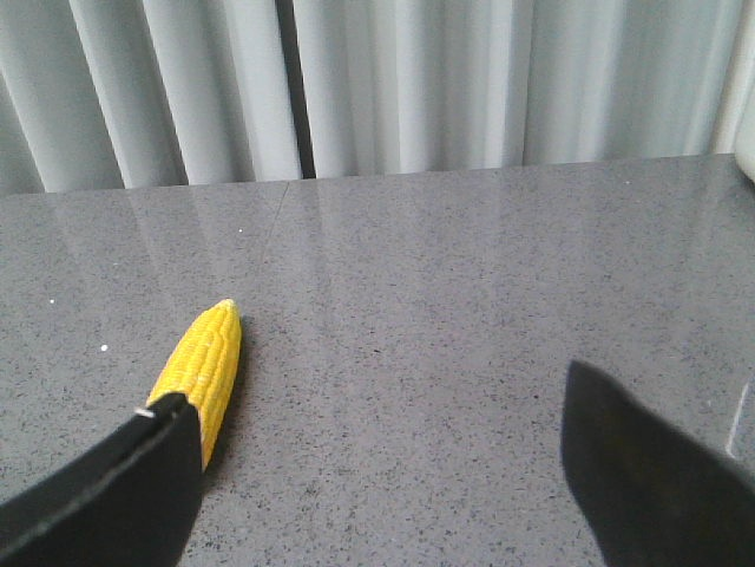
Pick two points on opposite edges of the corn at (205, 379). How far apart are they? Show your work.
Actual size ≈ 4.6 cm
Endpoints: (166, 367), (231, 387)
Size in the image = √((231 − 166)² + (387 − 367)²) = 68 px
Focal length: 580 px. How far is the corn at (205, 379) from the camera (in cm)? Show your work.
Distance = focal length × actual size / size in the image = 580 × 4.6 / 68 = 39.2 cm
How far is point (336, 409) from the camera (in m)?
0.416
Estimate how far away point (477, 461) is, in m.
0.370
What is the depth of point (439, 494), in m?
0.352
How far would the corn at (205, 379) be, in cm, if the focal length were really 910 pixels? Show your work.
Distance = focal length × actual size / size in the image = 910 × 4.6 / 68 = 61.6 cm
